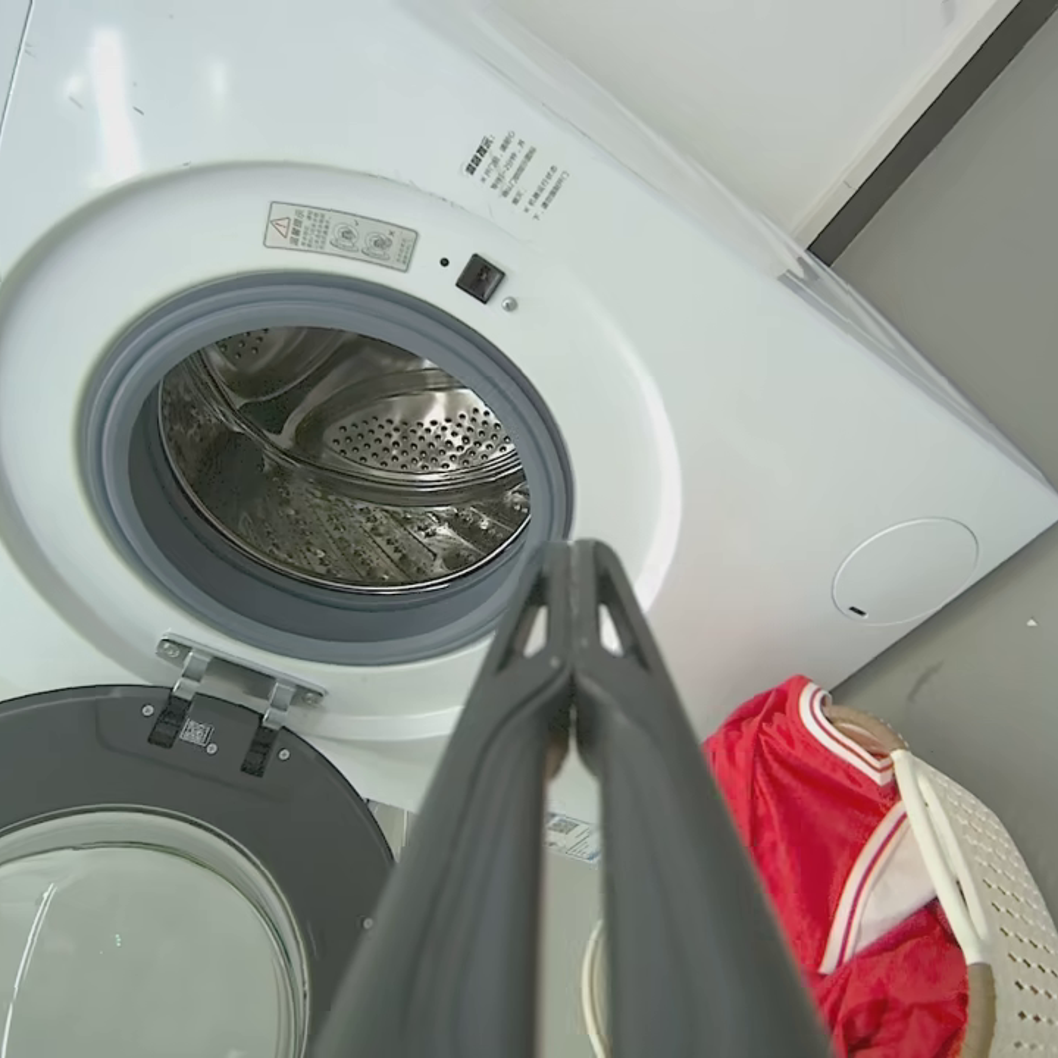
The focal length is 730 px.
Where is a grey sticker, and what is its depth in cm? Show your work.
Pixel: (313, 229)
Edges: (268, 222), (414, 249)
Span in the image = √((414 − 268)² + (249 − 222)²) = 148 px
Real span ≈ 8.1 cm
Distance from the camera = focal length × real span ÷ span in the image = 730 × 8.1 ÷ 148 = 40.0 cm
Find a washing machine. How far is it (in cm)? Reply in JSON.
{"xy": [347, 288], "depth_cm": 42.8}
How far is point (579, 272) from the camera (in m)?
0.41
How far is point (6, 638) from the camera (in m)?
0.57
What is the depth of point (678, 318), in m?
0.42
